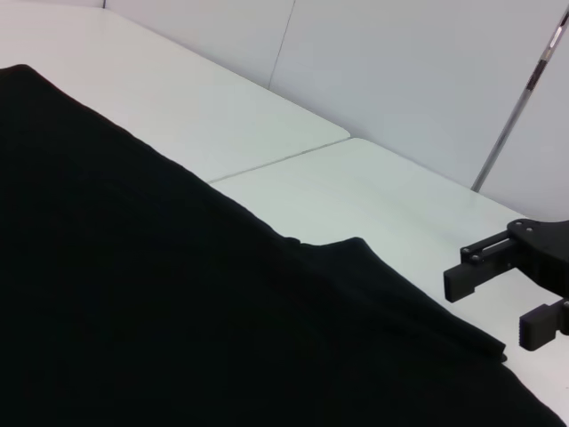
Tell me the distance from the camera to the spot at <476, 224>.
700 millimetres.
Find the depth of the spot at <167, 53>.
922 millimetres.
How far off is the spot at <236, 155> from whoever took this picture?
646 millimetres.
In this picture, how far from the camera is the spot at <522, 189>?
792 millimetres.
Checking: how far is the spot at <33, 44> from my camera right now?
741 millimetres.
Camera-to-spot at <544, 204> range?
783 millimetres.
